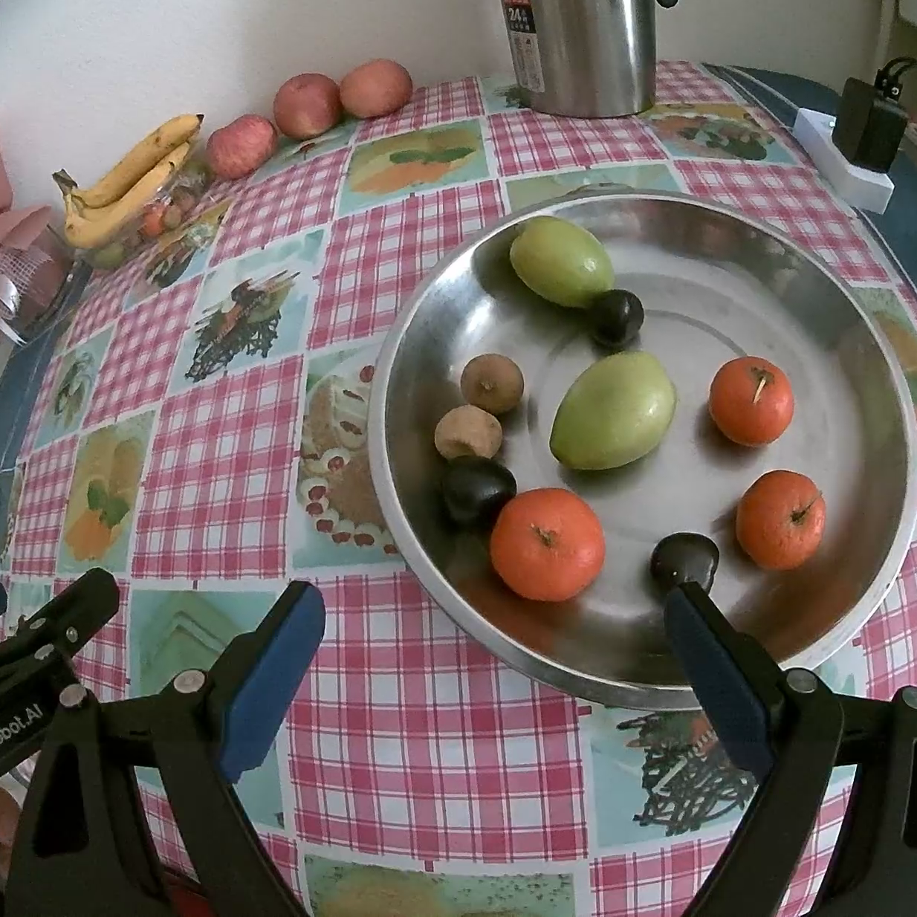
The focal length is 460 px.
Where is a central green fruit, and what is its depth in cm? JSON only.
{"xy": [614, 415], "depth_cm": 15.6}
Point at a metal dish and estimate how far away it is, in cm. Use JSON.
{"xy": [722, 284], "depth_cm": 20.5}
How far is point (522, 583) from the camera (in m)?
0.148
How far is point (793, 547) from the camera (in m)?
0.134
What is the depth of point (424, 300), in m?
0.197
